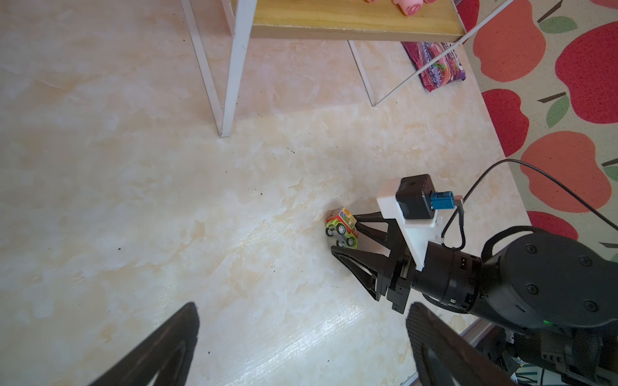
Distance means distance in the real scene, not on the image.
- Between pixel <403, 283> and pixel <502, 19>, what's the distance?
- Between pixel <403, 283> and pixel <502, 19>, the distance is 742 millimetres.
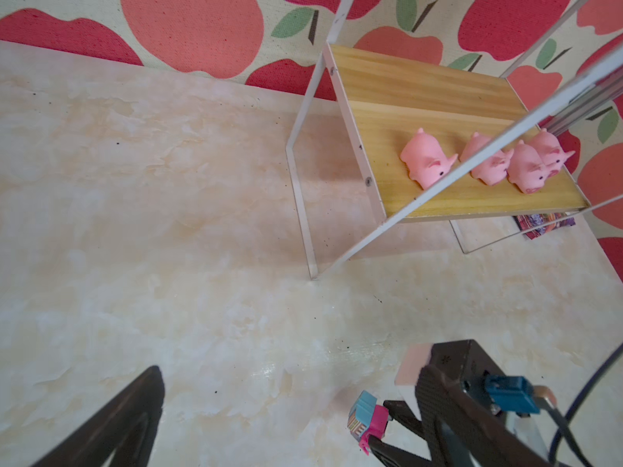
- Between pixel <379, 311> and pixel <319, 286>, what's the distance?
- Between pixel <379, 311> and pixel <319, 286>, the distance is 91 millimetres.
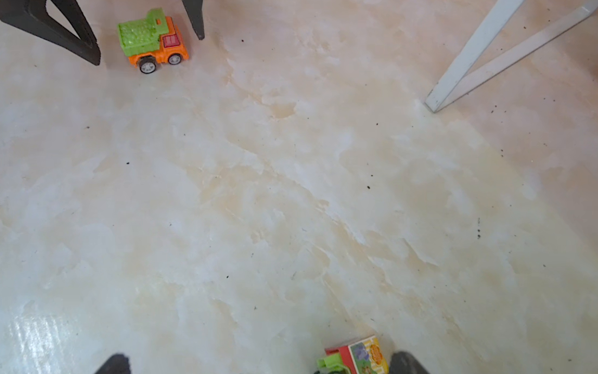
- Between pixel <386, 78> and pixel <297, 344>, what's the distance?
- Between pixel <386, 78> and pixel <297, 344>, the distance is 206 millimetres.
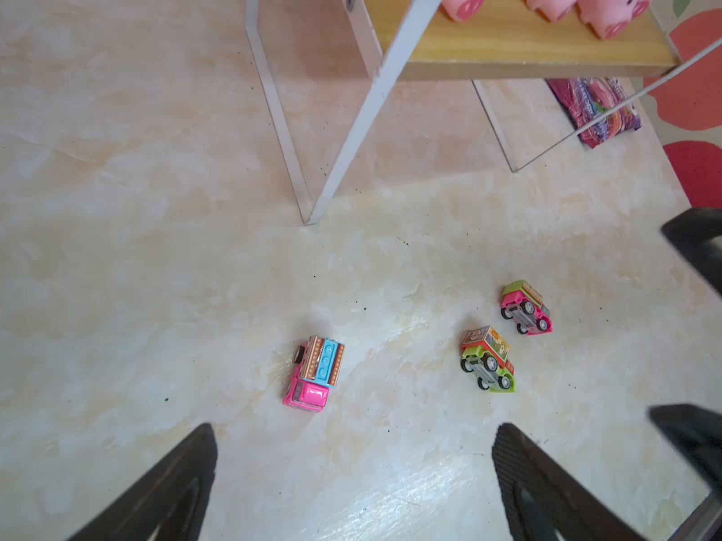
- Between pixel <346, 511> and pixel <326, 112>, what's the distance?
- Between pixel <346, 511> and pixel <326, 112>, the distance is 331 millimetres.
